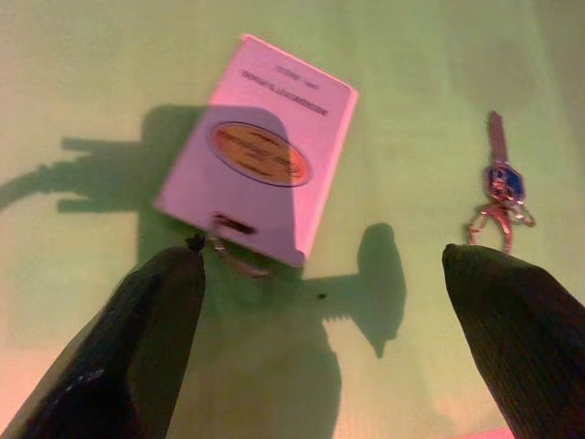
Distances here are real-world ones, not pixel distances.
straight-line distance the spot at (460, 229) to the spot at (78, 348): 13.2 centimetres.
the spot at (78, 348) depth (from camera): 6.0 centimetres.
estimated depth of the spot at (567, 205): 16.8 centimetres.
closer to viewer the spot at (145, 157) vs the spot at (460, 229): The spot at (145, 157).
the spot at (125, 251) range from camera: 10.4 centimetres.
